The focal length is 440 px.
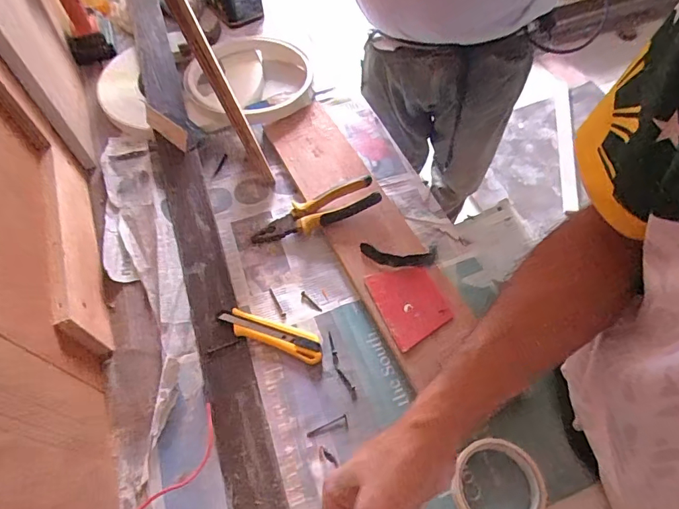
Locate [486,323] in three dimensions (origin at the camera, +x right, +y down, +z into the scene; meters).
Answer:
(0.122, 0.057, 0.368)

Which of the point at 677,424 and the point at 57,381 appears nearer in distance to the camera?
the point at 677,424

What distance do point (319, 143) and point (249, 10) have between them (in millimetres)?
438

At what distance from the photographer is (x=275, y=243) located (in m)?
0.64

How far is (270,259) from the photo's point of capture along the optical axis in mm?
625

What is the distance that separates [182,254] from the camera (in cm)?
62.5

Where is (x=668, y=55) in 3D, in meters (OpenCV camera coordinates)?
(0.210, -0.127, 0.281)

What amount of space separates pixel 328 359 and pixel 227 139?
0.42 metres

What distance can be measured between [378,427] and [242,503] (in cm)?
16.5

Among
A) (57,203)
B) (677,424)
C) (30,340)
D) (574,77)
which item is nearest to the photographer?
(677,424)

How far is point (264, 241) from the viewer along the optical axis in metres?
0.64

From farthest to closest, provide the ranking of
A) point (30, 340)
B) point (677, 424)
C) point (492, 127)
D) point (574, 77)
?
point (574, 77) → point (492, 127) → point (30, 340) → point (677, 424)

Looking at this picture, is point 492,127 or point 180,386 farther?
point 492,127

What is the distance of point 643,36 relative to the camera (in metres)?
2.03

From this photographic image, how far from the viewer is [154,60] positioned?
0.81 meters

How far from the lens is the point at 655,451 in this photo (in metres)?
0.32

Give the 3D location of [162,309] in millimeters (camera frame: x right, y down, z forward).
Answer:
(-225, 70, 565)

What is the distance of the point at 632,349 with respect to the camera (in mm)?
349

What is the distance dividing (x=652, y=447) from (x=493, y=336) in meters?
0.13

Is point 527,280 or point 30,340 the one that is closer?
point 527,280

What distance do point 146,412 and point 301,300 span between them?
22.6cm

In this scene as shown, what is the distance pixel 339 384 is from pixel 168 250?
0.970 feet

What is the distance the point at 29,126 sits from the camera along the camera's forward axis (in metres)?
0.56
